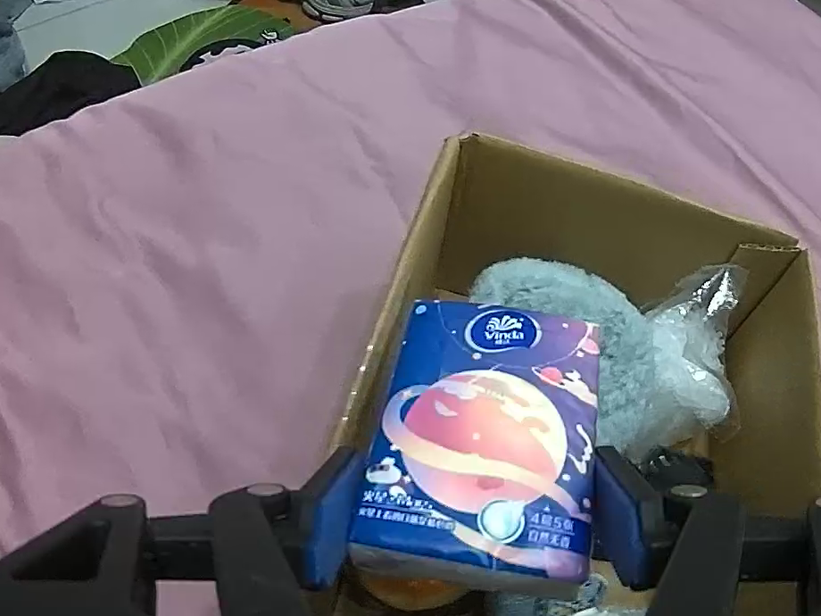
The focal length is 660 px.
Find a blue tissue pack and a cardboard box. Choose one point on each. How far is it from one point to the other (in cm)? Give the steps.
Blue tissue pack: at (477, 490), depth ≈ 12.7 cm
Cardboard box: at (497, 200), depth ≈ 26.5 cm
Gap in the image plane ≈ 7.9 cm
Depth gap = 26.5 - 12.7 = 13.8 cm
Distance = sqrt(gap in the image plane^2 + depth gap^2) = sqrt(7.9^2 + 13.8^2) = 15.9 cm
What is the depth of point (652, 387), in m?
0.233
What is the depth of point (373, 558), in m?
0.124
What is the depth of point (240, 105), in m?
0.344
